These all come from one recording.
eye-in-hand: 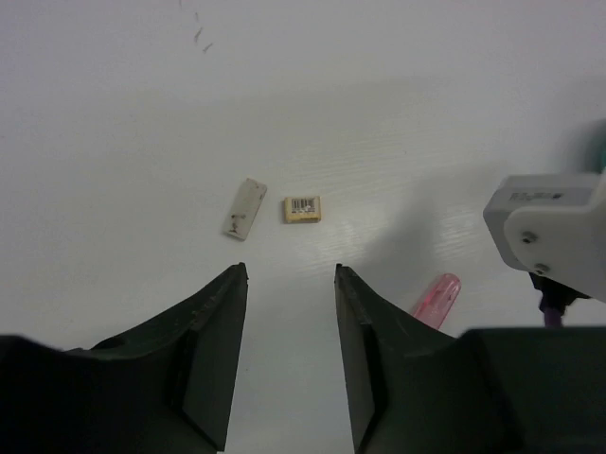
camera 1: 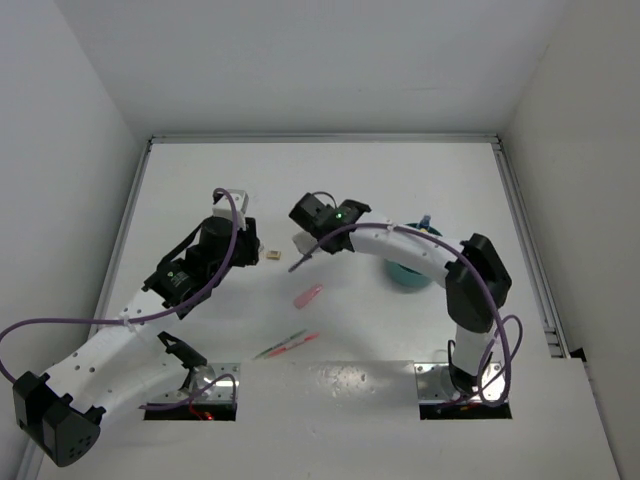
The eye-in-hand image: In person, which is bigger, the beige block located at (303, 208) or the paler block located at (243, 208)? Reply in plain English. Going with the paler block.
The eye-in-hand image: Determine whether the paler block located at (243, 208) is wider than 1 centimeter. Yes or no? Yes
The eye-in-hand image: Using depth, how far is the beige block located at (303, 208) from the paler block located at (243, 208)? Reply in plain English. Close to 5.3 centimeters.
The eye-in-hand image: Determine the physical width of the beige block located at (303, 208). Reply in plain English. 2.2 centimeters
